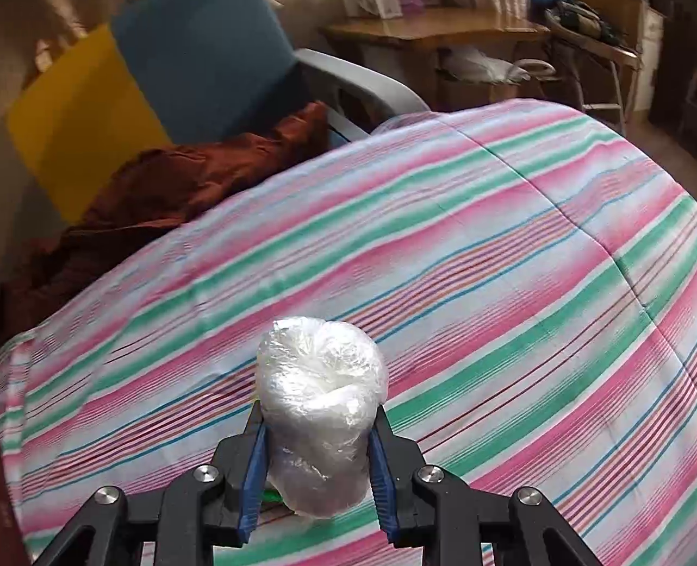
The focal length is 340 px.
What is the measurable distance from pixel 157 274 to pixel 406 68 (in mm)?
729

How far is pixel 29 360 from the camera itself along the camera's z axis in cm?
30.0

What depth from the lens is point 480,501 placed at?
0.063 m

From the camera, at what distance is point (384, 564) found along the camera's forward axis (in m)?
0.135

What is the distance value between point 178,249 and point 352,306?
0.211 meters

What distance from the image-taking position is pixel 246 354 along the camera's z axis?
23.4 centimetres

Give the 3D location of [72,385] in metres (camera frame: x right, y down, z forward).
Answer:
(-0.291, 0.100, 0.251)

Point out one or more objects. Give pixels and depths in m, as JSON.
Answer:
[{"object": "cloth", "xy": [508, 290], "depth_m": 0.224}, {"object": "blue-yellow chair", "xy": [187, 62], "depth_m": 0.609}]

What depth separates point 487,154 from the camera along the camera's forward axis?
1.046ft

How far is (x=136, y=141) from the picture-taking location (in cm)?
66.2

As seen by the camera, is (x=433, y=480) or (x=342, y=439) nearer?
(x=433, y=480)

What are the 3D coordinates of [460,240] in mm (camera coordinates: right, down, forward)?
(90, -35, 257)

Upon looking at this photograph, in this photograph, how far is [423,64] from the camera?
2.152ft

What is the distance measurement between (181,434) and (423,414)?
0.172 metres

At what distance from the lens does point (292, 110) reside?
77.9 cm

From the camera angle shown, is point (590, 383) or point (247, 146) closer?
point (590, 383)

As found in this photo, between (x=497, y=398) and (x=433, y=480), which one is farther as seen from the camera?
(x=497, y=398)

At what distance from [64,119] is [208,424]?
87.4cm
